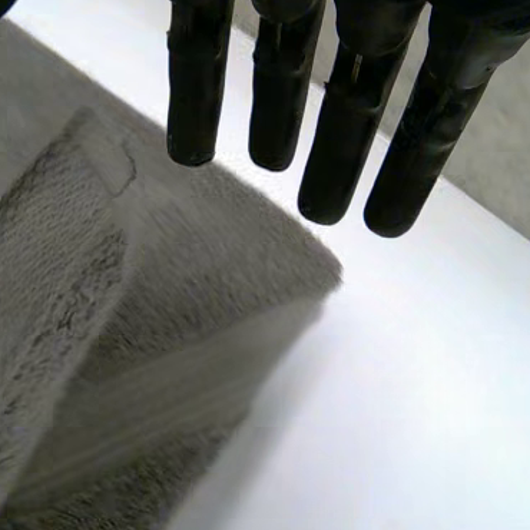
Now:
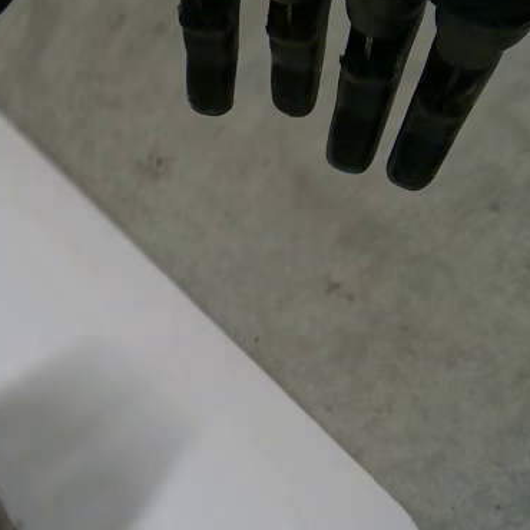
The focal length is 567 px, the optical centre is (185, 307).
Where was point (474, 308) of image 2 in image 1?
out of view
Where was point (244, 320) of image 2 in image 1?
[525, 206]
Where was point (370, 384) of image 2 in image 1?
out of view
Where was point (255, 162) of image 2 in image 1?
out of view
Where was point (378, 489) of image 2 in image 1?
out of view
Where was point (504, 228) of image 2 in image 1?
out of view
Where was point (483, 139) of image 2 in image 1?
out of view
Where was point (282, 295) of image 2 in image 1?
out of view
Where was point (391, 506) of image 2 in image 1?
out of view
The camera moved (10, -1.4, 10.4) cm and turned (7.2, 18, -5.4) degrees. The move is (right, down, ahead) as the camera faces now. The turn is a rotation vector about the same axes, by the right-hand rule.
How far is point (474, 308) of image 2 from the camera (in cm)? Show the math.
In image 1: out of view, so can't triangulate
Estimated depth ≈ 48.9 cm
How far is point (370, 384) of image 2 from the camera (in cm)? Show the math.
In image 1: out of view, so can't triangulate
Estimated depth ≈ 53.4 cm
